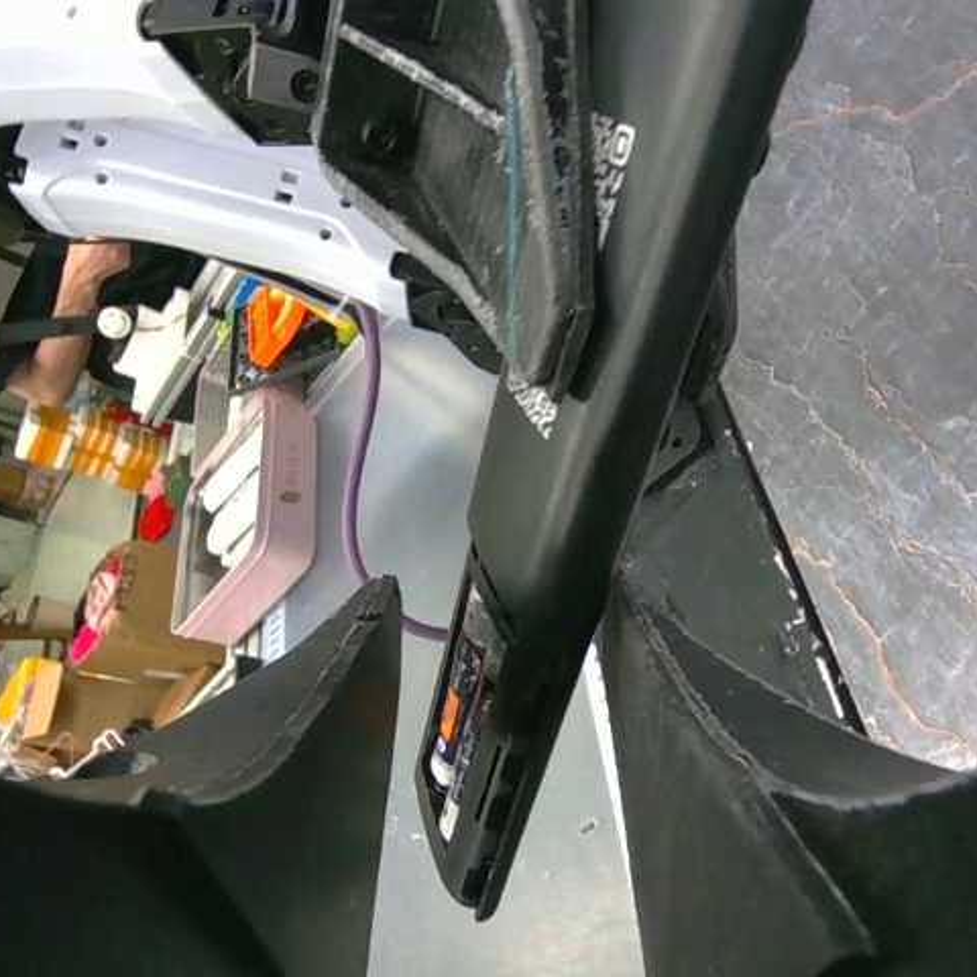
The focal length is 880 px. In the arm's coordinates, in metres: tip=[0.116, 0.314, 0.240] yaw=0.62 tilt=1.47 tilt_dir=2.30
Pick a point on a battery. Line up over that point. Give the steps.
Battery: at (461, 699)
Going straight down, the gripper lands at: (500, 592)
Error right in the picture ≈ -0.012 m
Error up in the picture ≈ -0.015 m
Picture right, in the arm's axes = (cos(yaw), sin(yaw)) = (cos(0.62), sin(0.62)) = (0.814, 0.581)
Picture up, in the arm's axes = (-sin(yaw), cos(yaw)) = (-0.581, 0.814)
Move = error right × picture right + error up × picture up = -0.012 × (0.814, 0.581) + (-0.015) × (-0.581, 0.814) = (-0.001, -0.019) m
Target = tip + move = (0.116, 0.314) + (-0.001, -0.019) = (0.115, 0.295) m
Length of the move = √((-0.001)² + (-0.019)²) = 0.019 m
Lined up before the move (within 0.02 m)? 0.019 < 0.02, so yes
